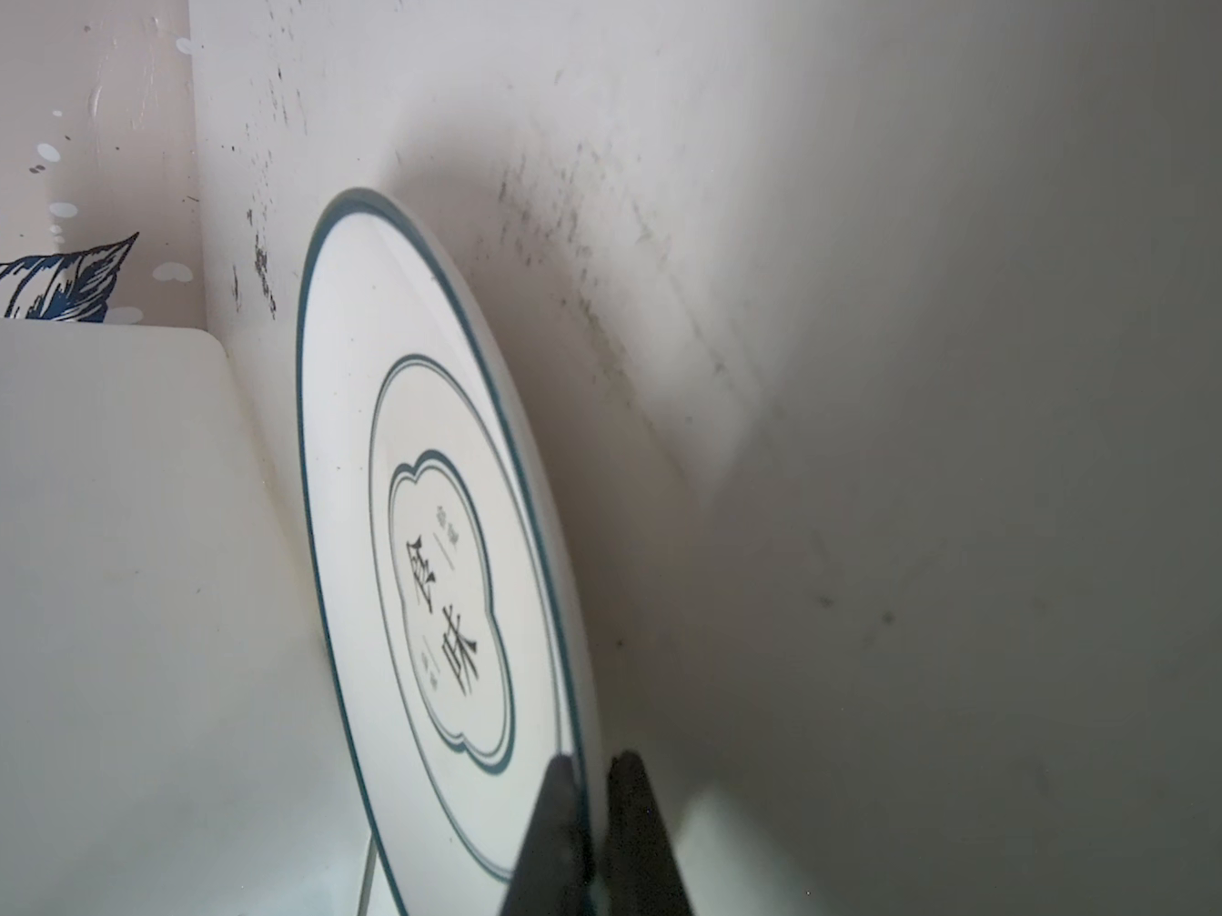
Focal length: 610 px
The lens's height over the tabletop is 6 centimetres.
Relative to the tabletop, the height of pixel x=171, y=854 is 7 centimetres.
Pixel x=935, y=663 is 0 centimetres above the tabletop.
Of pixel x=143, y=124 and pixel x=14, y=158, pixel x=143, y=124 is lower.
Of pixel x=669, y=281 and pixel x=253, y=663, pixel x=669, y=281 is lower.
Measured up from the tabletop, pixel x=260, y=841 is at 5 centimetres.
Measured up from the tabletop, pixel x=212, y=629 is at 5 centimetres.
